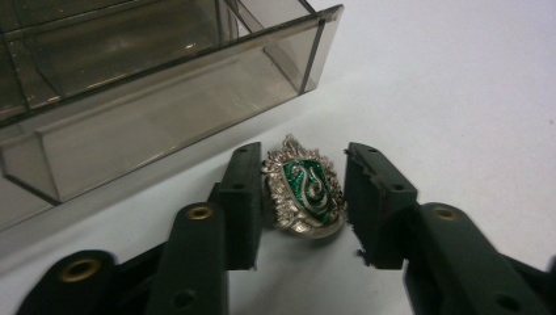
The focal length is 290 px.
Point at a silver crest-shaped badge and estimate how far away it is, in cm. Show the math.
Position in the image: (303, 188)
Opposite edges: (290, 134), (317, 238)
Size in pixels = √((317 − 290)² + (238 − 134)²) = 107 px
Actual size ≈ 3.7 cm
Distance = focal length × actual size / size in pixels = 290 × 3.7 / 107 = 10.0 cm
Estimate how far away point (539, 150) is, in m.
0.134
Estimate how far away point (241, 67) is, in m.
0.066
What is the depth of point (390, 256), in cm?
7.4
